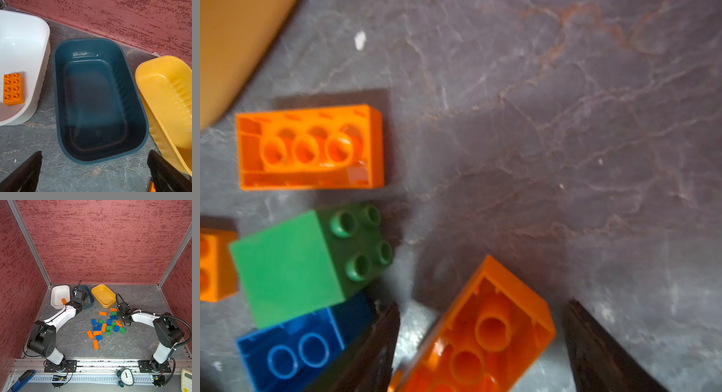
whats the distance to the blue brick at (298, 350) from the gripper fingers
Tell me briefly.
2.9 inches in a straight line.
I need the offset from my fingertips to the green brick at (288, 267) along my own left/right, up/down and forward/back axes. Tell me briefly.
2.6 inches left, 1.1 inches up and 0.1 inches back in the gripper frame.
how far r the fingers from the upturned orange brick at (485, 332)
Tell me briefly.
Looks like 0.6 inches.
